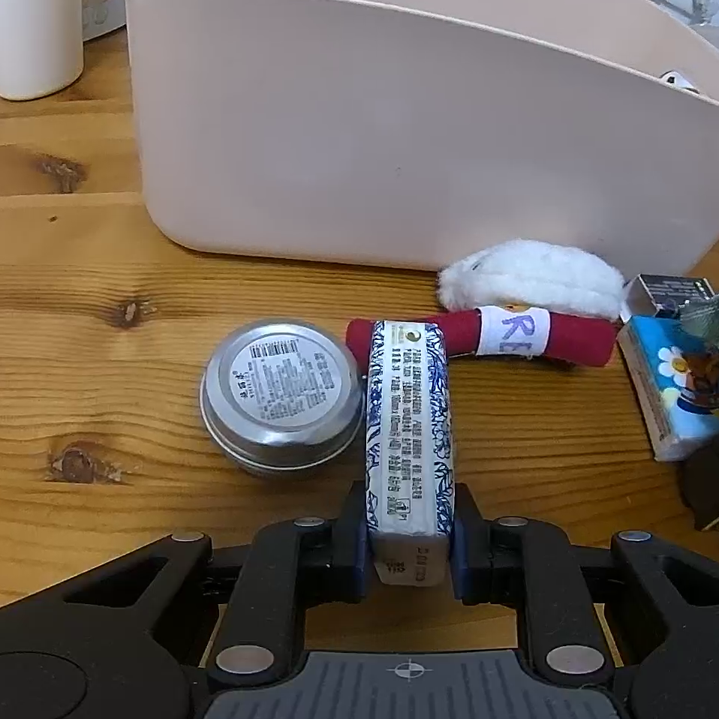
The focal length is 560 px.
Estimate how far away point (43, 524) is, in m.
0.139
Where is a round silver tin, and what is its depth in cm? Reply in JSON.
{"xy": [281, 397], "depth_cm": 16.4}
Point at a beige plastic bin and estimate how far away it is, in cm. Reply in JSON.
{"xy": [413, 119], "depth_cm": 16.2}
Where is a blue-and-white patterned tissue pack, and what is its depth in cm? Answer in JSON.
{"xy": [409, 427], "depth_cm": 13.2}
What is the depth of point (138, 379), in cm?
17.7
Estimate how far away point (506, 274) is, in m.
0.190
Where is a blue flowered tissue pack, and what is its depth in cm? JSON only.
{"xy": [675, 389], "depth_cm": 21.1}
